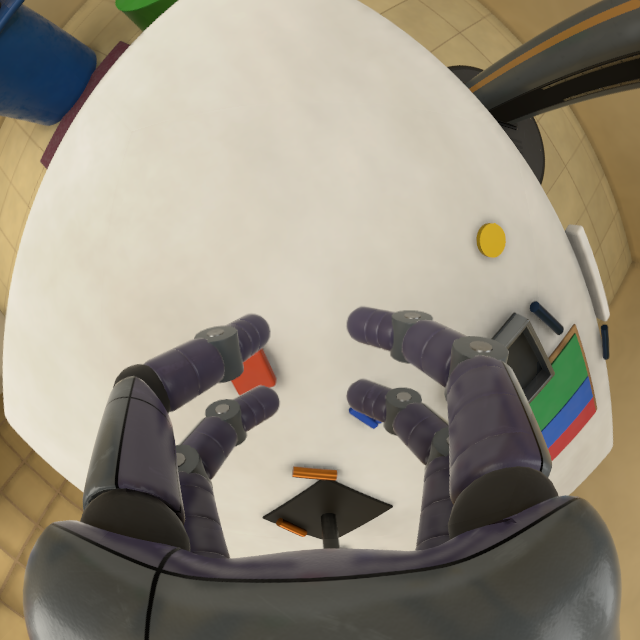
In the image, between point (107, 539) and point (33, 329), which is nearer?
point (107, 539)

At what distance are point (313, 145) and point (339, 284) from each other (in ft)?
0.45

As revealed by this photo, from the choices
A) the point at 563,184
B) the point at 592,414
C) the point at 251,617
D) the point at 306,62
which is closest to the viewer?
the point at 251,617

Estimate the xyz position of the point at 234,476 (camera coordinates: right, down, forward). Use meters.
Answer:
(-0.124, 0.228, 0.349)

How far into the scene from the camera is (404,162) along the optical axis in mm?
230

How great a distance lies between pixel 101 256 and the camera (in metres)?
0.24

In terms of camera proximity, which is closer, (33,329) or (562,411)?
(33,329)

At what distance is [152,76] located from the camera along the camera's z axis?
17.6 centimetres

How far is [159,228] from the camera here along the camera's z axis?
236mm

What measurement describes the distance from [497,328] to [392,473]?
0.26 metres

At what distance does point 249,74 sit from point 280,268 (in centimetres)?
20.4

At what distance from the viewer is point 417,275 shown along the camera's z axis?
10.55 inches

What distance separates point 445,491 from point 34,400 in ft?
1.98

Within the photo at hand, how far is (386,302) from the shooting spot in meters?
0.28

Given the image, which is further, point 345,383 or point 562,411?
point 562,411

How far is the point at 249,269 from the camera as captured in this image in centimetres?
25.6

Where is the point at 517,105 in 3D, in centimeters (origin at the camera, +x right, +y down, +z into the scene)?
(59.0, -64.0, 50.4)

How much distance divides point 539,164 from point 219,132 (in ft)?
3.76

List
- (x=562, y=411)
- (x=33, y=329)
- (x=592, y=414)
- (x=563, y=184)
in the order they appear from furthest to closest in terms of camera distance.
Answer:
(x=563, y=184) → (x=592, y=414) → (x=562, y=411) → (x=33, y=329)

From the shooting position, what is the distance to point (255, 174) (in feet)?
0.75

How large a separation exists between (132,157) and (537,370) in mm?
576

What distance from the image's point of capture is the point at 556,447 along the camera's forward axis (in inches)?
15.41

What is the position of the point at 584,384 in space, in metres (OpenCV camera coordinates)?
(0.488, 0.119, 0.339)
